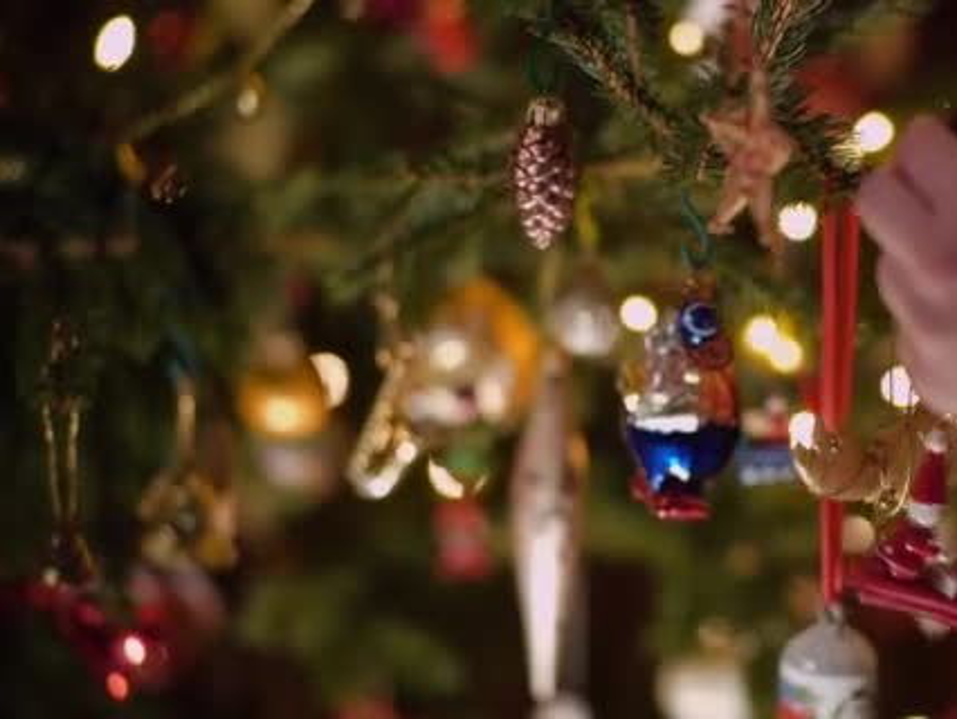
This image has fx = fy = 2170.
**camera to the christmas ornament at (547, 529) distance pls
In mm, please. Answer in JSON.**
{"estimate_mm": 1070}

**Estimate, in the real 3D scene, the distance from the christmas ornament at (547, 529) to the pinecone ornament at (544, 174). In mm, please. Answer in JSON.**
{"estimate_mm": 258}

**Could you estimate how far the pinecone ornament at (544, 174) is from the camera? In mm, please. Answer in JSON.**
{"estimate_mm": 865}

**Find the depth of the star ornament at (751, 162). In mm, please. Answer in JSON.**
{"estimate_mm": 778}

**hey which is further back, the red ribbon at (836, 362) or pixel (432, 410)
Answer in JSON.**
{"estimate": "pixel (432, 410)"}

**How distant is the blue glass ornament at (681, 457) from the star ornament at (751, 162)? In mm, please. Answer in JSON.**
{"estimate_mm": 168}

